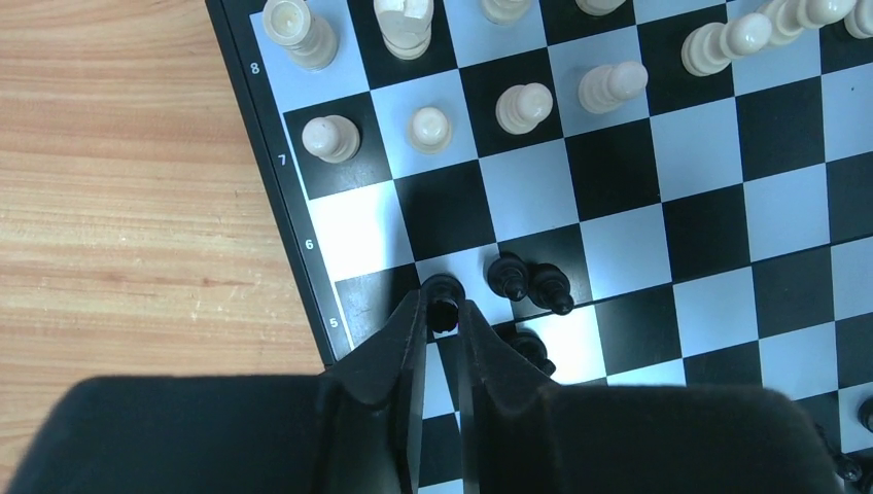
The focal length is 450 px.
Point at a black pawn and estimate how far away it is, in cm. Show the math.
Location: (550, 283)
Endpoints: (551, 265), (551, 310)
Span in pixels = 310 − 265 = 45 px
Physical span ≈ 1.7 cm
Depth = focal length × physical span ÷ span in pixels = 450 × 1.7 ÷ 45 = 17.0 cm
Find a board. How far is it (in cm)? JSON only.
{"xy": [689, 196], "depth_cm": 16.4}
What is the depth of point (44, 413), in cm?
19.2
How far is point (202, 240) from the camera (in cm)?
17.9
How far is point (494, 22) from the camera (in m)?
0.150
